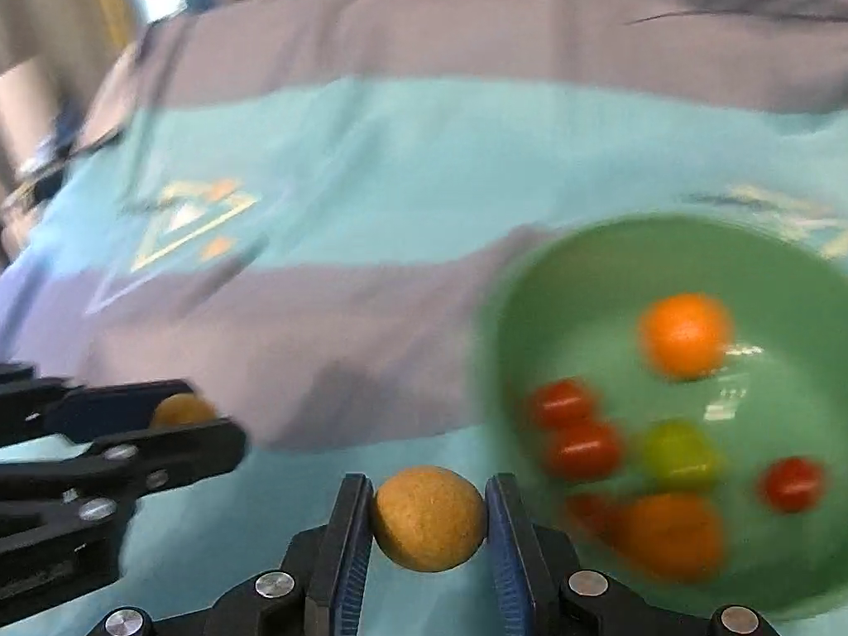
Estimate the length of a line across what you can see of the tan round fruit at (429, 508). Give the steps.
Physical size: about 2.5 cm
Edges: (429, 465), (429, 572)
Size in pixels = 572 - 465 = 107 px
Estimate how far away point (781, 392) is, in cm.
22.4
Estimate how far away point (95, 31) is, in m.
0.83
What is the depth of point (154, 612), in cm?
19.4
